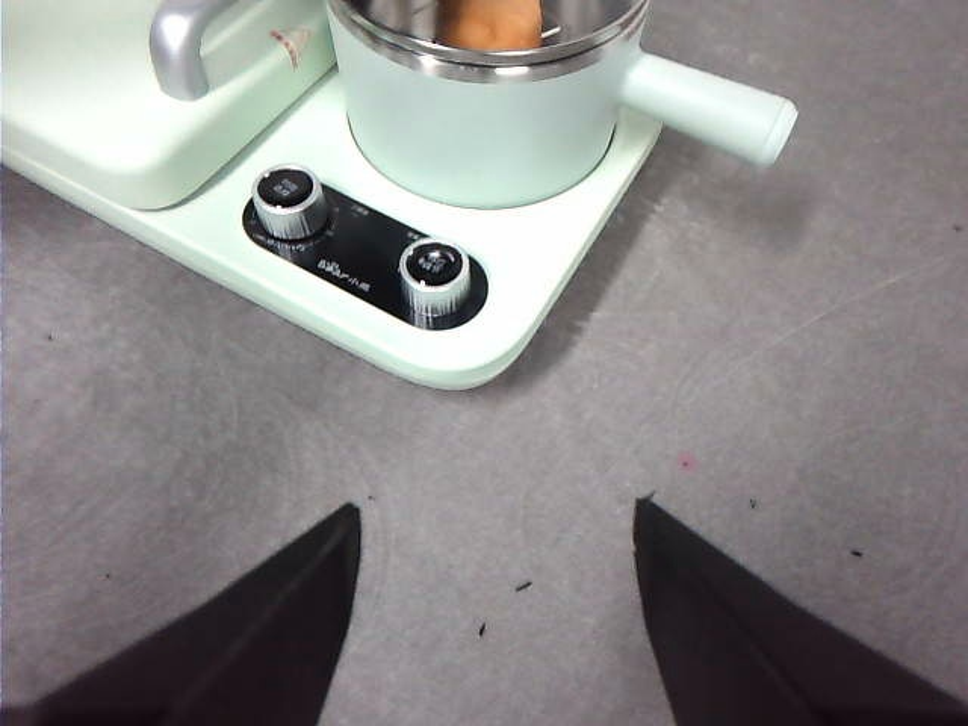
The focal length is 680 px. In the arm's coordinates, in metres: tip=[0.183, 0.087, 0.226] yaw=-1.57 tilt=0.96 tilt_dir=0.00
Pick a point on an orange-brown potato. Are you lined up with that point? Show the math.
Orange-brown potato: pixel (492, 23)
Spot straight below the gripper: (496, 695)
Error right in the picture ≈ -0.004 m
Error up in the picture ≈ 0.263 m
Picture right, in the arm's axes = (cos(yaw), sin(yaw)) = (cos(-1.57), sin(-1.57)) = (0.001, -1.000)
Picture up, in the arm's axes = (-sin(yaw), cos(yaw)) = (1.000, 0.001)
Move = error right * picture right + error up * picture up = -0.004 * (0.001, -1.000) + 0.263 * (1.000, 0.001) = (0.263, 0.004) m
New position = tip + move = (0.183, 0.087) + (0.263, 0.004) = (0.446, 0.091) m
Length of the move = sqrt(0.263^2 + 0.004^2) = 0.263 m
Lined up (within 0.02 m)? 0.263 >= 0.02, so no
